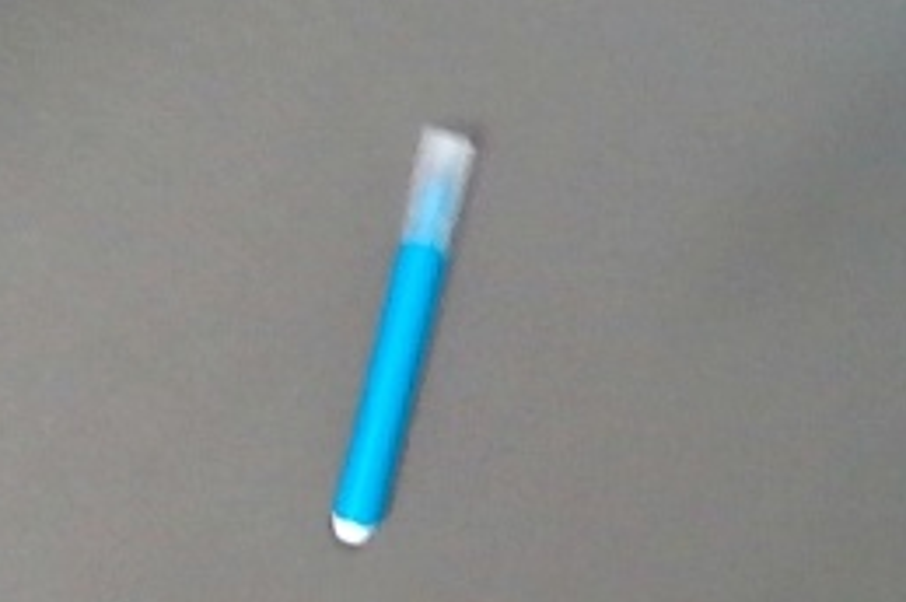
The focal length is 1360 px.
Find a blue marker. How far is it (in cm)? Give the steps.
Position in the image: (442, 162)
Edge pixels: (351, 545), (451, 133)
Span in the image = √((451 - 351)² + (545 - 133)²) = 424 px
Real span ≈ 13.6 cm
Depth = focal length · real span / span in the image = 1360 · 13.6 / 424 = 43.6 cm
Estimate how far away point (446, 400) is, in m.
0.442
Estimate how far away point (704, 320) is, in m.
0.431
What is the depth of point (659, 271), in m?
0.428
